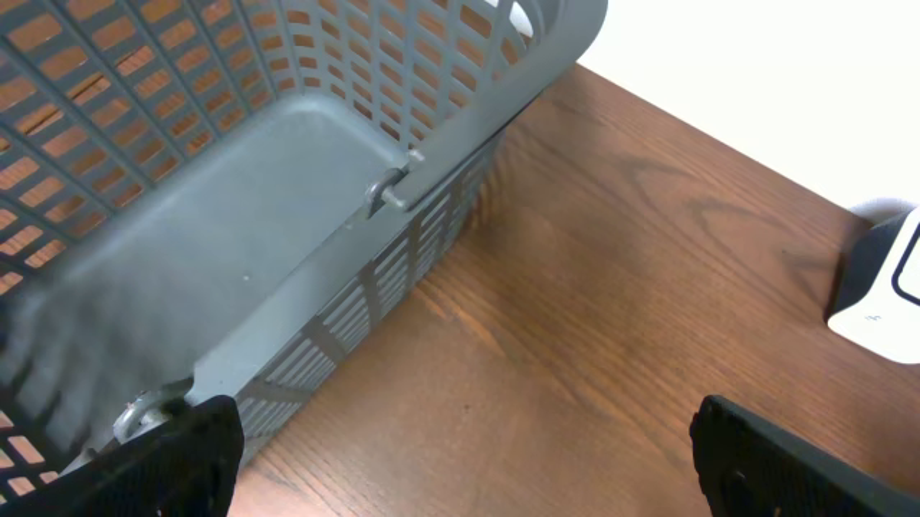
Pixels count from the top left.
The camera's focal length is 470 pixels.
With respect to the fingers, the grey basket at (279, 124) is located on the left.
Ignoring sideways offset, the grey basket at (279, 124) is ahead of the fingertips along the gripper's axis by 0.403 meters.
